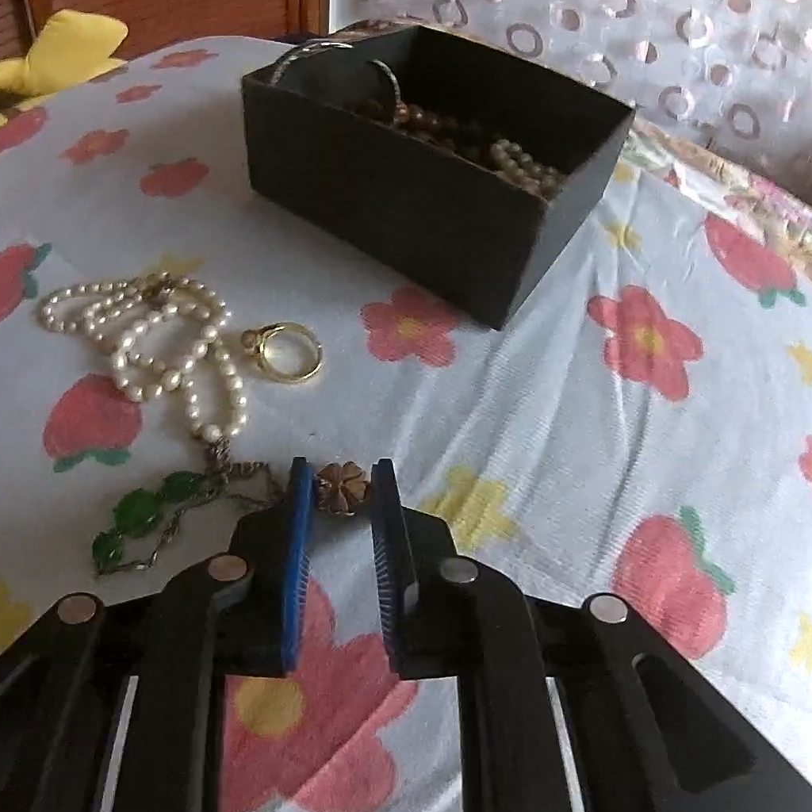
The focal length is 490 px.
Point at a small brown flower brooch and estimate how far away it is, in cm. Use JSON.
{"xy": [342, 488], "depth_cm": 12.4}
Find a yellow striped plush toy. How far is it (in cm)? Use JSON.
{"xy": [59, 51], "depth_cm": 46.6}
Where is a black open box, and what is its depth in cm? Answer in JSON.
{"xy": [424, 201], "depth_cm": 14.9}
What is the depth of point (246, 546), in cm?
8.7
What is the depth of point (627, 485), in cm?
13.0
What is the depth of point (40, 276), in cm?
17.8
